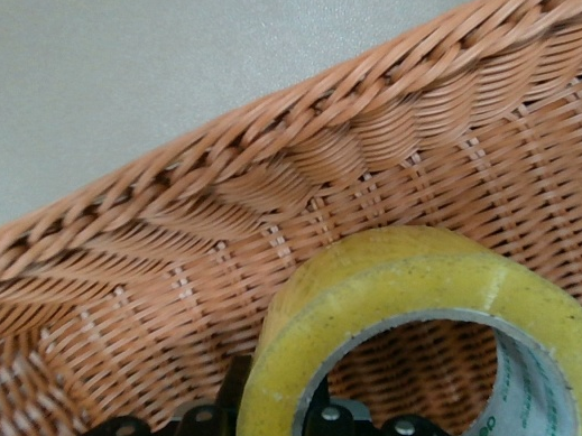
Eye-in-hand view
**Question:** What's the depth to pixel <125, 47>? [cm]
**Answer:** approximately 17.3 cm

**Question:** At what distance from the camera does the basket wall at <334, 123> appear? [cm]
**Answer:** approximately 11.5 cm

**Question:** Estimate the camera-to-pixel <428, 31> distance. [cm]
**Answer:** approximately 10.9 cm

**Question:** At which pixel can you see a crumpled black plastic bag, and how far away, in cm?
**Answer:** I don't see the crumpled black plastic bag anywhere in the frame.

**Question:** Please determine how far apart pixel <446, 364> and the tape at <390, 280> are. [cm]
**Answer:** approximately 9.8 cm

